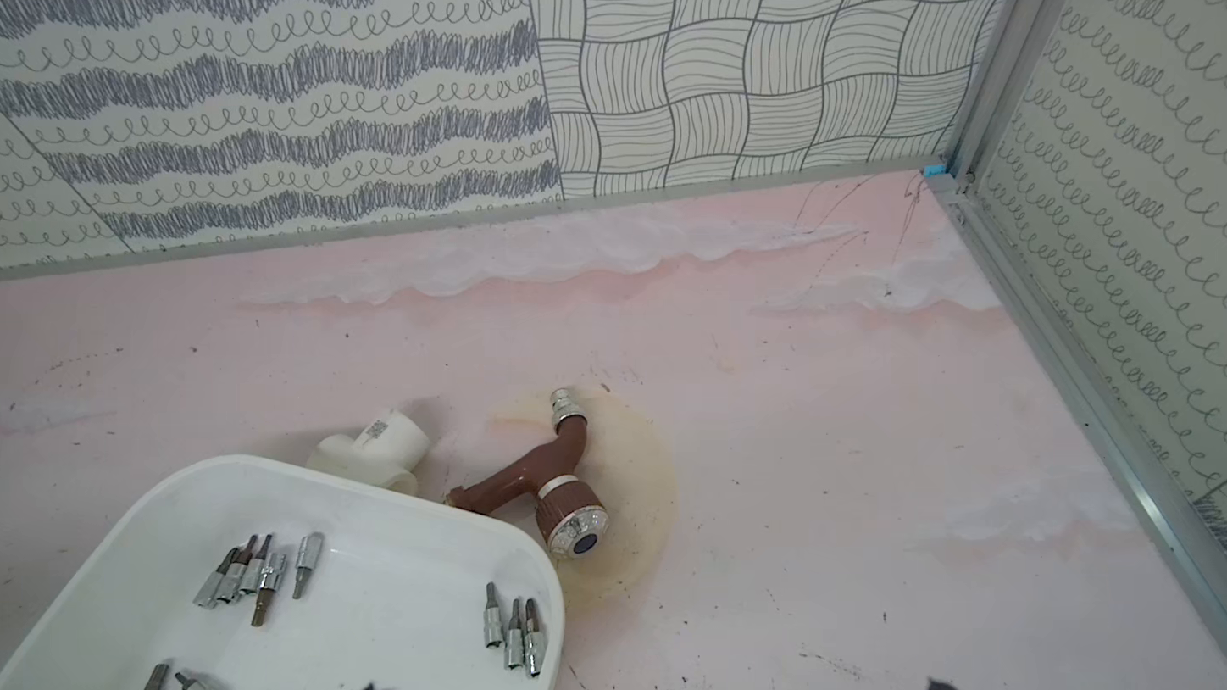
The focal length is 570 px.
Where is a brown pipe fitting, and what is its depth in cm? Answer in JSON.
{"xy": [570, 515], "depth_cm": 31.7}
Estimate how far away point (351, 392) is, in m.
0.42
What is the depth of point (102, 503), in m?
0.38
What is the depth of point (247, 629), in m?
0.33
